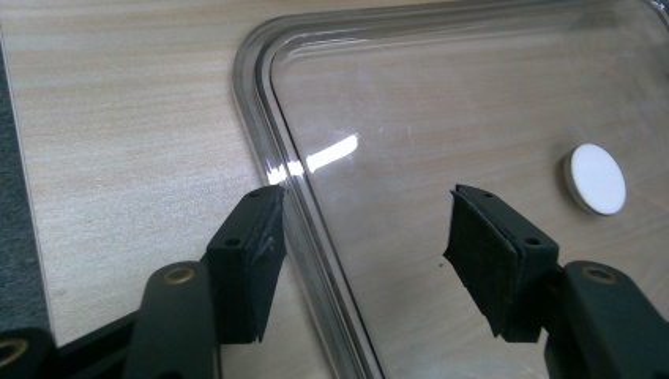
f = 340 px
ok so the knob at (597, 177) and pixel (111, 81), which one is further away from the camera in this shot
the knob at (597, 177)

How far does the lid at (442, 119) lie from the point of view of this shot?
14.3 cm

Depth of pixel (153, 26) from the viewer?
10.7 cm

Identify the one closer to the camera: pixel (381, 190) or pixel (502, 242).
pixel (502, 242)

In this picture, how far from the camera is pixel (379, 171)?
12.4 cm

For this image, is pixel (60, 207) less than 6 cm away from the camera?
nope

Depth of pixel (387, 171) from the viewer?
12.6 cm

